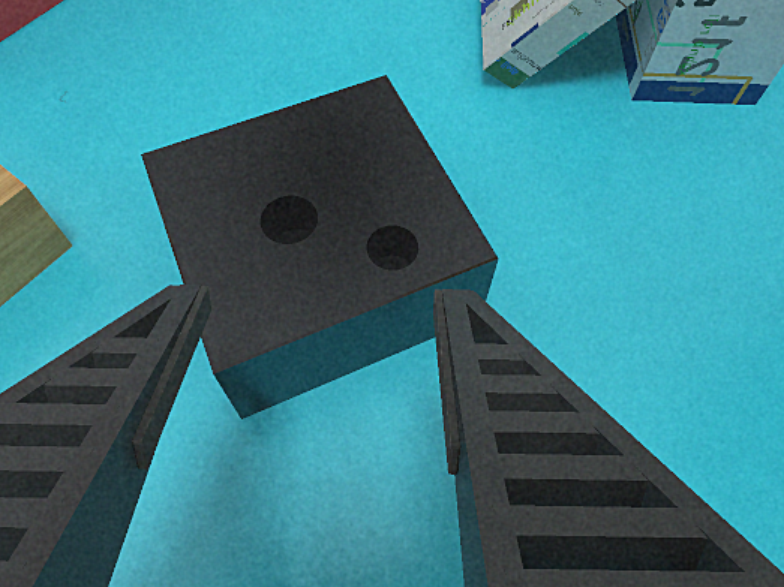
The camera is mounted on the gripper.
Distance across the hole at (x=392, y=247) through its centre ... 12mm
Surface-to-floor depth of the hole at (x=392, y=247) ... 15mm
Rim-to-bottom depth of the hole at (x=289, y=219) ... 16mm
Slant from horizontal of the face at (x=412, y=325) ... 90°
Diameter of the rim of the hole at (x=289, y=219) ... 14mm
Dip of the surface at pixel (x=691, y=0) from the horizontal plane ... 90°
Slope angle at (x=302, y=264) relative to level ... 0°
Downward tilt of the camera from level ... 64°
